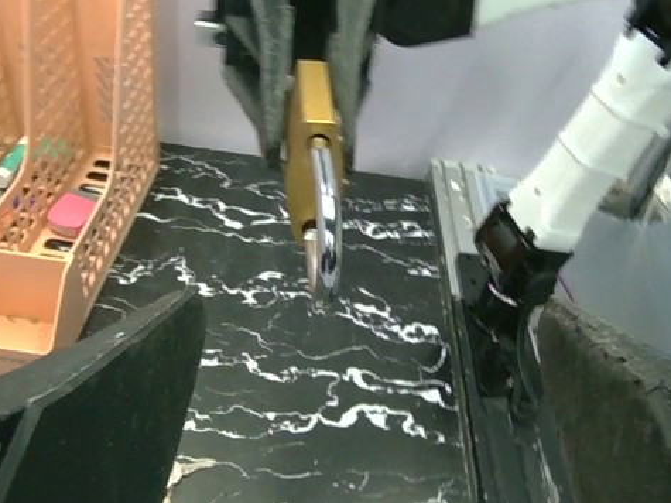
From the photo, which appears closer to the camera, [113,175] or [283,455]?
[283,455]

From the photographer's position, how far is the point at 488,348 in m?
0.63

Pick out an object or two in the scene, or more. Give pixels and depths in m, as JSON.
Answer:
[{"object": "shackle", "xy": [319, 232], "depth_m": 0.181}]

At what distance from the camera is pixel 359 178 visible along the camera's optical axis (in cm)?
82.4

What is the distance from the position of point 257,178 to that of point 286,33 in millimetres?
585

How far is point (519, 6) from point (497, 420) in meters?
0.38

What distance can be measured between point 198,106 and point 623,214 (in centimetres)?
62.1

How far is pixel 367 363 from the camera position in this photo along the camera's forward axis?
1.990ft

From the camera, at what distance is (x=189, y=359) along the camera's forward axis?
143mm

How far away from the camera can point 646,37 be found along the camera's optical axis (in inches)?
17.11

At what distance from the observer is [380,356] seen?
61.4 cm

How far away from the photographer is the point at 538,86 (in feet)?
2.59

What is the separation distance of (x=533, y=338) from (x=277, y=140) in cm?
49.2

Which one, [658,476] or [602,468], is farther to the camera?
[602,468]

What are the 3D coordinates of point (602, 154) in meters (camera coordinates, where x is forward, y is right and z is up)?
(0.491, 0.222, 0.080)

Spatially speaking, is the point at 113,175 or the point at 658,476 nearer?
the point at 658,476

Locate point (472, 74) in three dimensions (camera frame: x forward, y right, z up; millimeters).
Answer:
(777, 179, 230)

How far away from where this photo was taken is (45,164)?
2.122ft
